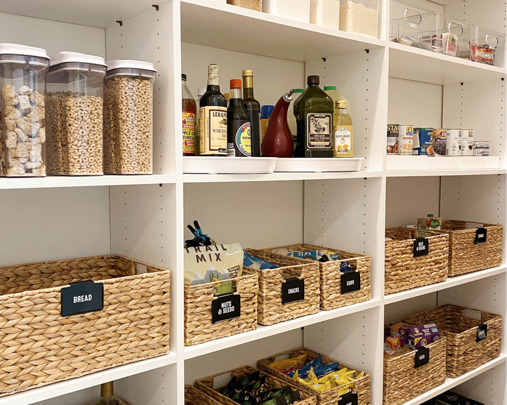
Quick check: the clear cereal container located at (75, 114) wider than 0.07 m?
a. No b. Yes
b
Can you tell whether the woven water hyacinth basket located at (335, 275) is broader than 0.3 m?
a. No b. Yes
a
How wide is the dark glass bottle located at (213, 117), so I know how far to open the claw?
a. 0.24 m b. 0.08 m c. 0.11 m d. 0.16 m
b
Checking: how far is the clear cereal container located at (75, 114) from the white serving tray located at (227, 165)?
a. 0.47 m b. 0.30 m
a
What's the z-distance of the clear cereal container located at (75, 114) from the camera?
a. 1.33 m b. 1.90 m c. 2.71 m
b
